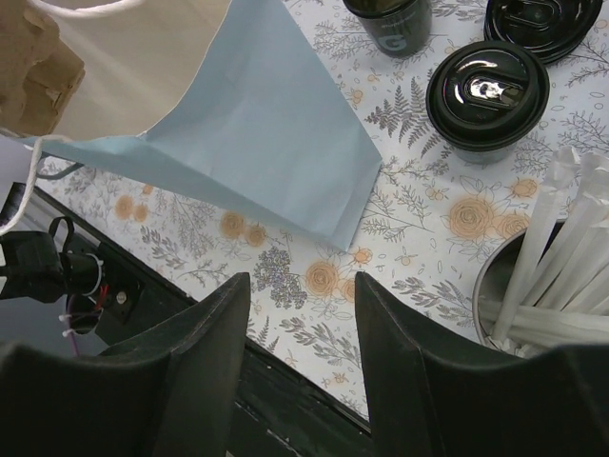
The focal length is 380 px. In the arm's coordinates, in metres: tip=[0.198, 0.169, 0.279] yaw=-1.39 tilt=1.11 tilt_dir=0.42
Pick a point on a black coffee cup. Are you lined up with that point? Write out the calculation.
Black coffee cup: at (489, 90)
Where the gripper would land, going straight down: (415, 295)
Gap right in the picture ≈ 0.081 m
Gap up in the picture ≈ 0.151 m
Picture right, in the arm's axes = (cos(yaw), sin(yaw)) = (cos(-1.39), sin(-1.39)) = (0.180, -0.984)
Picture up, in the arm's axes = (-sin(yaw), cos(yaw)) = (0.984, 0.180)
Move = gap right × picture right + gap up × picture up = 0.081 × (0.180, -0.984) + 0.151 × (0.984, 0.180) = (0.163, -0.053) m
New position = tip + move = (0.198, 0.169) + (0.163, -0.053) = (0.361, 0.116) m
Distance to move = √(0.163² + (-0.053)²) = 0.171 m
Lined up (within 0.02 m)? 0.171 ≥ 0.02, so no
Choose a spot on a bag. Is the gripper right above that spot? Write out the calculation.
Bag: at (263, 140)
Where the gripper would land, going straight down: (415, 295)
Gap right in the picture ≈ -0.052 m
Gap up in the picture ≈ 0.091 m
Picture right, in the arm's axes = (cos(yaw), sin(yaw)) = (cos(-1.39), sin(-1.39)) = (0.180, -0.984)
Picture up, in the arm's axes = (-sin(yaw), cos(yaw)) = (0.984, 0.180)
Move = gap right × picture right + gap up × picture up = -0.052 × (0.180, -0.984) + 0.091 × (0.984, 0.180) = (0.080, 0.068) m
New position = tip + move = (0.198, 0.169) + (0.080, 0.068) = (0.278, 0.237) m
Distance to move = √(0.080² + 0.068²) = 0.105 m
Lined up (within 0.02 m)? 0.105 ≥ 0.02, so no
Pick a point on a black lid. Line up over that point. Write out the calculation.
Black lid: at (550, 28)
Where the gripper would land, going straight down: (415, 295)
Gap right in the picture ≈ 0.138 m
Gap up in the picture ≈ 0.235 m
Picture right, in the arm's axes = (cos(yaw), sin(yaw)) = (cos(-1.39), sin(-1.39)) = (0.180, -0.984)
Picture up, in the arm's axes = (-sin(yaw), cos(yaw)) = (0.984, 0.180)
Move = gap right × picture right + gap up × picture up = 0.138 × (0.180, -0.984) + 0.235 × (0.984, 0.180) = (0.256, -0.093) m
New position = tip + move = (0.198, 0.169) + (0.256, -0.093) = (0.454, 0.076) m
Distance to move = √(0.256² + (-0.093)²) = 0.272 m
Lined up before moving (within 0.02 m)? 0.272 ≥ 0.02, so no
